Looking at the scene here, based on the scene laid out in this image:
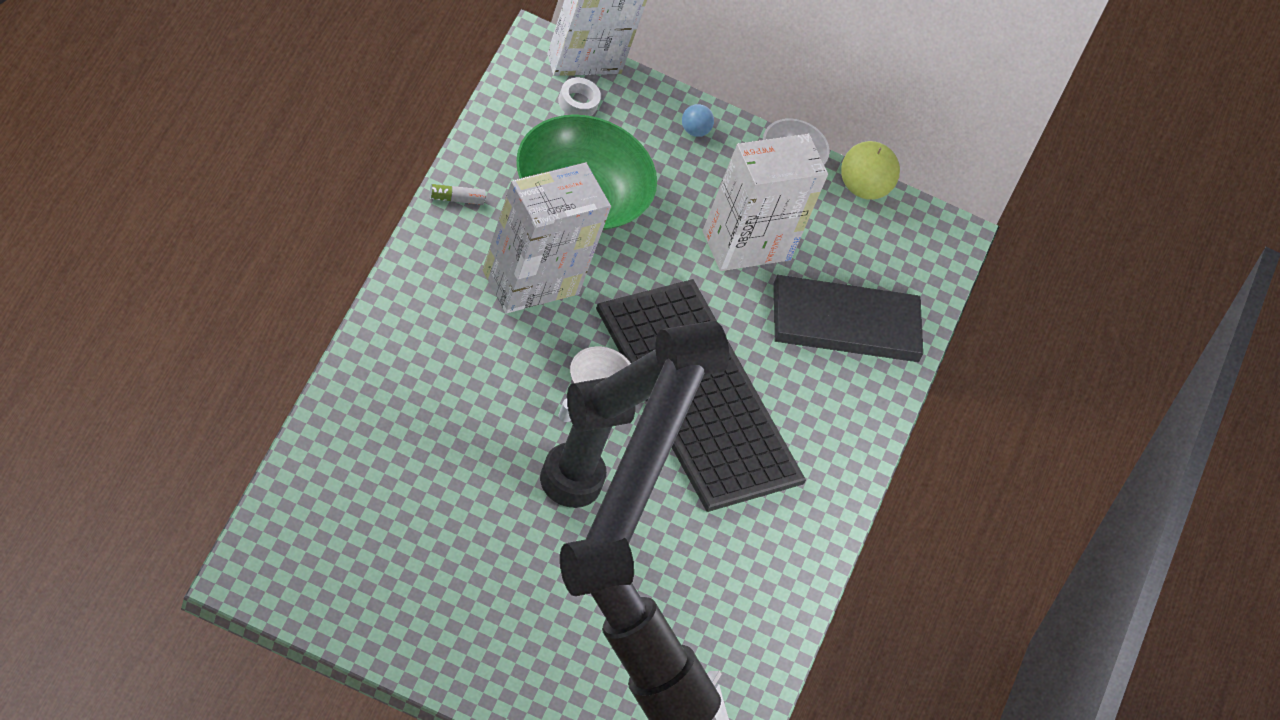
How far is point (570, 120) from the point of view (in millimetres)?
4527

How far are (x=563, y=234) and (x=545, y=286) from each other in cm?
10.1

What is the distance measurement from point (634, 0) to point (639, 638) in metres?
1.02

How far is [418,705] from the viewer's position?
13.284ft

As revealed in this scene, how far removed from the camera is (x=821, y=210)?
459.2 cm

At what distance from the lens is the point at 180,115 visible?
544.6 cm

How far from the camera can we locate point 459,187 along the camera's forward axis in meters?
4.46

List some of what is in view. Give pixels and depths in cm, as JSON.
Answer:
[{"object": "box", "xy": [847, 318], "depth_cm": 447.5}]

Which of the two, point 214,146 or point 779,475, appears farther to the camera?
point 214,146

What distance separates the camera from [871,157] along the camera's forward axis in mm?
4573

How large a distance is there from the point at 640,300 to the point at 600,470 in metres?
0.27

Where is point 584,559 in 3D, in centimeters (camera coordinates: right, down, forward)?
(-5.6, 20.1, 376.2)

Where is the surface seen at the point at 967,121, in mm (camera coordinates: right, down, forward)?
(440, -320, 5022)

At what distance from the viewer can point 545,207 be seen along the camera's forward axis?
4269 millimetres

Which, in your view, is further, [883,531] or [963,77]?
[883,531]

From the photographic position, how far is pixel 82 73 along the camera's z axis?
5.45 metres

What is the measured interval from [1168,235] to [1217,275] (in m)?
0.10

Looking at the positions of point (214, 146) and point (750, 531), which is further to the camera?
point (214, 146)
